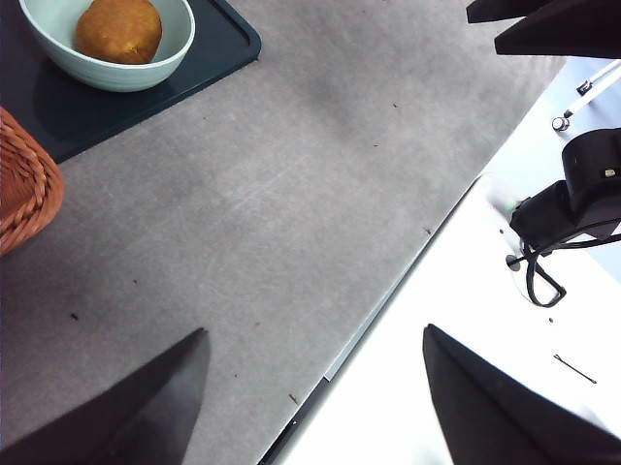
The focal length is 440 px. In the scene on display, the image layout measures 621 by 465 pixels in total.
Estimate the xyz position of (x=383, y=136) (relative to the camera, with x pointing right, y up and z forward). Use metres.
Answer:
(0.072, 0.106, 0.482)

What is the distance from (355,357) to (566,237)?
25.2 centimetres

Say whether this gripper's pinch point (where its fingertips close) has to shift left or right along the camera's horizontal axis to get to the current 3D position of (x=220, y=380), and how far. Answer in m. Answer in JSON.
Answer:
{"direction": "left", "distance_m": 0.068}

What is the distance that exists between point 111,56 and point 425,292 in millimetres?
330

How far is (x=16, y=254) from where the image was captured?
0.938 ft

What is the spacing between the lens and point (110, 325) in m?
0.291

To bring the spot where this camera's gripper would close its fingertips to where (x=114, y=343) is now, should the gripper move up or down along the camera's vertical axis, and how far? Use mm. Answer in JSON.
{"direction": "down", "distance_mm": 42}

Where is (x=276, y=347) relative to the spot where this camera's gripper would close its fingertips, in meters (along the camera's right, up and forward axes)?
(-0.032, -0.056, 0.208)

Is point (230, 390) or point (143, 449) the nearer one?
point (143, 449)

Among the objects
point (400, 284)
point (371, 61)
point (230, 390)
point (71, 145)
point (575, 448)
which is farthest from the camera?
point (371, 61)

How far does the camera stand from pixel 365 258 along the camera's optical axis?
40.1 centimetres

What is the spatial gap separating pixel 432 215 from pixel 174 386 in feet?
1.301

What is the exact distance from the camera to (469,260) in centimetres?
45.4

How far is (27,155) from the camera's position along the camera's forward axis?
253mm

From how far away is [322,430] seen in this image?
32.0cm

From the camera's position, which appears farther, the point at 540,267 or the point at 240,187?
the point at 540,267

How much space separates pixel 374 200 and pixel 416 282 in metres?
0.090

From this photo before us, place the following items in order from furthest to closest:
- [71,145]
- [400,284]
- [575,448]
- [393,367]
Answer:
[400,284]
[393,367]
[71,145]
[575,448]

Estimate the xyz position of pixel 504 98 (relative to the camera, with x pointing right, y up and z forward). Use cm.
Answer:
(25.8, 18.8, 61.5)

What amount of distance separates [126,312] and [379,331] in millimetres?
199

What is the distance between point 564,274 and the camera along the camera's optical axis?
50.5 centimetres

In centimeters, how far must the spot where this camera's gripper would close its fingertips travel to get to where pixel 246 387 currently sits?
21.0

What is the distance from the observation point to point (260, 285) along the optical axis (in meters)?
0.347

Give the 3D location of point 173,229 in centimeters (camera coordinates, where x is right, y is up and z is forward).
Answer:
(-11.0, 0.3, 33.7)

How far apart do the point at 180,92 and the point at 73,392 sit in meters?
0.253

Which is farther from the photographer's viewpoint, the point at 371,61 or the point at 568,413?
the point at 371,61

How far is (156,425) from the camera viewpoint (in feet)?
0.297
